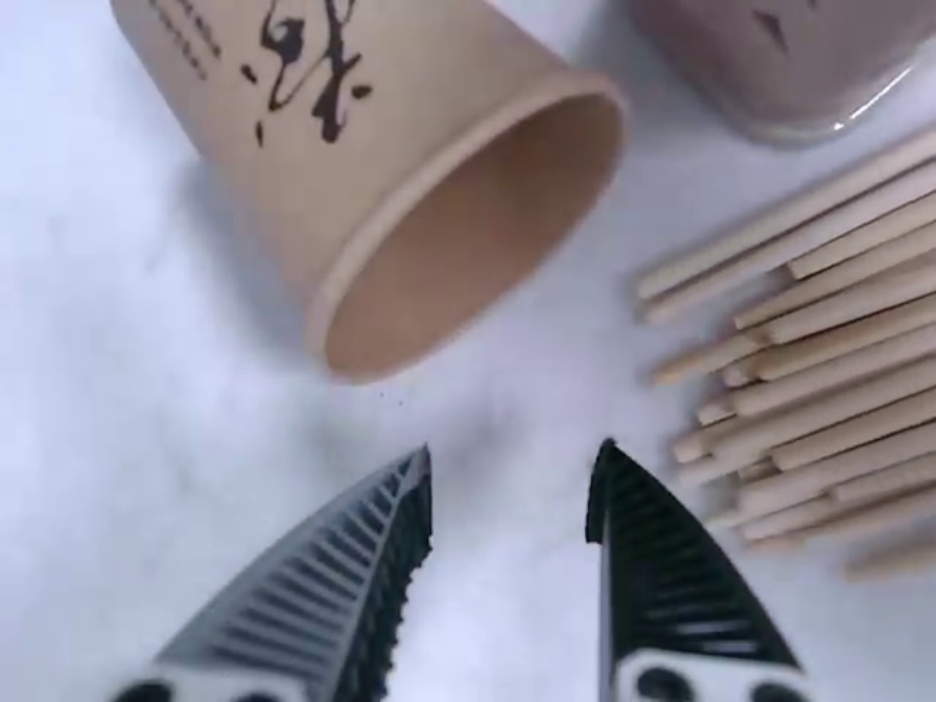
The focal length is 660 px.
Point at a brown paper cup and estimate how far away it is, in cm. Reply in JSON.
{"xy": [424, 190], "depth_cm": 8.8}
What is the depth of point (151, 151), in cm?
17.9
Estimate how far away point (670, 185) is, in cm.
15.5
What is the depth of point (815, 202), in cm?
14.4
